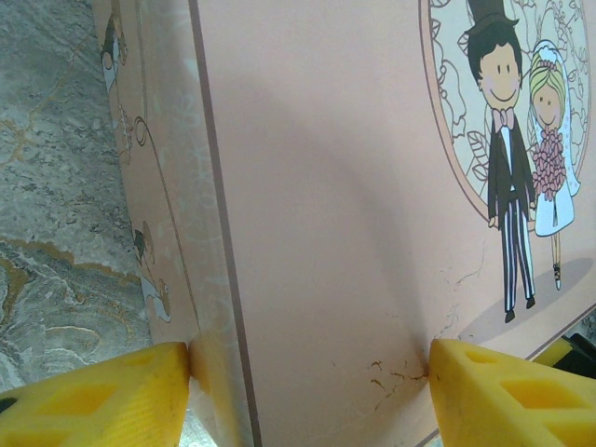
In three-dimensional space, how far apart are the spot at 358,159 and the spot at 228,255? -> Around 3.7 centimetres.
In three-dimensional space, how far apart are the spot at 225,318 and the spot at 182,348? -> Around 2.8 centimetres.
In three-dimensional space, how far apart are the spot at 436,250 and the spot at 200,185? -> Around 6.6 centimetres.
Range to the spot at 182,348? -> Around 8.8 centimetres.
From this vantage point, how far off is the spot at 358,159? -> Around 8.3 centimetres.
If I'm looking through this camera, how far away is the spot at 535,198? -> Around 13.5 centimetres.
